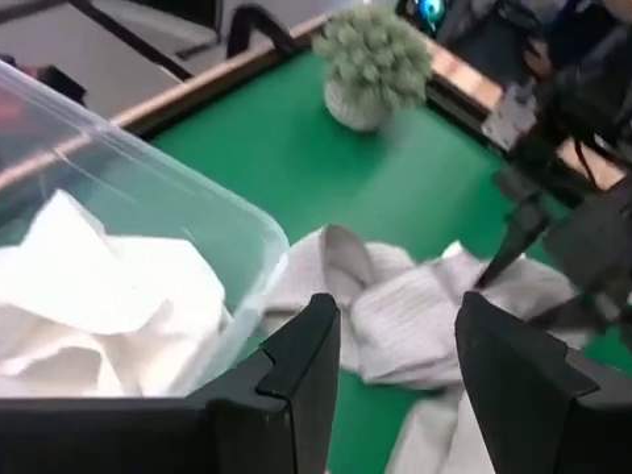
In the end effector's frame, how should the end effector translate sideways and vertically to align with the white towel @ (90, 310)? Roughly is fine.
0.16 metres to the left / 0.06 metres down

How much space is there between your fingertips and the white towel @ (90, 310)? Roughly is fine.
approximately 0.20 metres

